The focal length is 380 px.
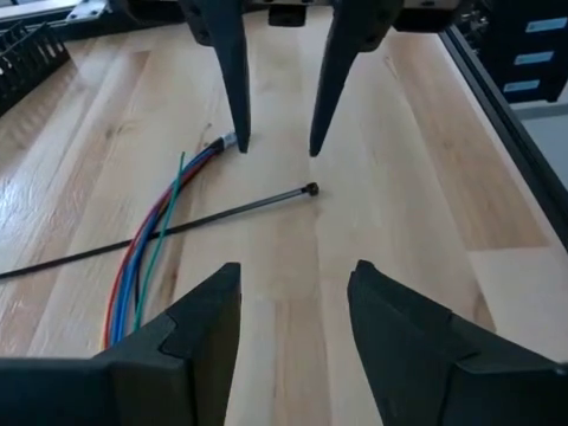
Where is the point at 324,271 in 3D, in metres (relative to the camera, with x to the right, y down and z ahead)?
(0.024, 0.036, 0.235)

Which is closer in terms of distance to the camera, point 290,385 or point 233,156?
point 290,385

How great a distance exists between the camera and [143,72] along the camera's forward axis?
0.42 m

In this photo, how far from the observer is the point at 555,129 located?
5.033 feet

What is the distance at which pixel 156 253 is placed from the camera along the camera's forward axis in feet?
0.84

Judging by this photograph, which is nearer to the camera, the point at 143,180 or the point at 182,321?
the point at 182,321

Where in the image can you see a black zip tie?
(204,221)

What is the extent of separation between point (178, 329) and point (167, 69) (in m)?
0.41

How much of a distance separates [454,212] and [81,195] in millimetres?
280

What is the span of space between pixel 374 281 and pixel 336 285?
136 millimetres

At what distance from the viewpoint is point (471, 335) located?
0.221 ft

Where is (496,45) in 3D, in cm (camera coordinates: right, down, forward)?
(27.7, -21.9, 52.1)

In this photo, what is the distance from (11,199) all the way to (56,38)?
0.815ft

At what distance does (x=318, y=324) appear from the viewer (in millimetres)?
213

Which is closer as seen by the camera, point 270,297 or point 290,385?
point 290,385

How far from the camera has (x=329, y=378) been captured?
0.638 ft

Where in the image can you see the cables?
[123,294]

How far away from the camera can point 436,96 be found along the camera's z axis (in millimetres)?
334

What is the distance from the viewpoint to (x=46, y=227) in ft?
0.92
